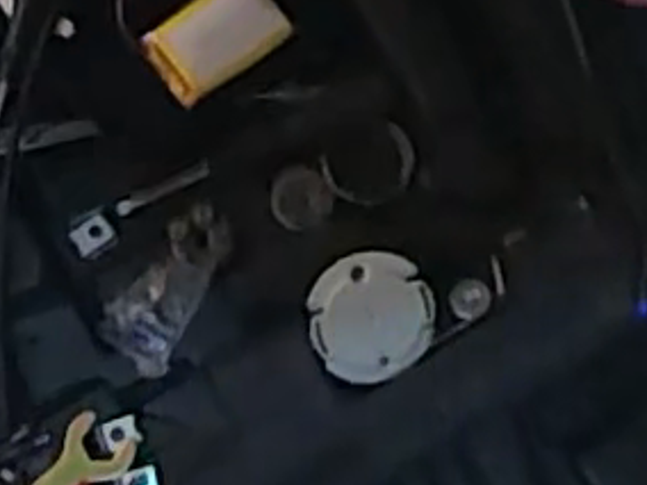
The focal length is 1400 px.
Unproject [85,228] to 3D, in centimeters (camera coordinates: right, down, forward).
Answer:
(-9.0, -0.5, 52.8)

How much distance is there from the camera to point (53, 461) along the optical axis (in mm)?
517

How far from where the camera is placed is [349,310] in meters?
0.512

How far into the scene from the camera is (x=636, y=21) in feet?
1.740

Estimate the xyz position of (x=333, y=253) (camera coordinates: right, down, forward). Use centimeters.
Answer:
(0.4, 0.4, 52.4)

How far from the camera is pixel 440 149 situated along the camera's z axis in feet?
1.743

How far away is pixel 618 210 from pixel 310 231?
11.6 cm

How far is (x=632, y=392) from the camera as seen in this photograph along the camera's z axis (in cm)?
52.0

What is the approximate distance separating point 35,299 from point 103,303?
0.084 ft

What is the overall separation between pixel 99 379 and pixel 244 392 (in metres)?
0.056

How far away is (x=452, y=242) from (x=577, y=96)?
74 mm

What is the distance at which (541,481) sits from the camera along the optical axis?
50.6cm

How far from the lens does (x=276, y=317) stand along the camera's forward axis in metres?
0.513

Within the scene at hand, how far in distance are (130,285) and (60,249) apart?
0.032m

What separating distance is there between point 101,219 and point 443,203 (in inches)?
5.08

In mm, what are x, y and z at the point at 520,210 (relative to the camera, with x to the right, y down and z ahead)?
(75, -12, 534)

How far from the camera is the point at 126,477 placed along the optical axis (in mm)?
514

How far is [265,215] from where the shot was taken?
0.525 meters
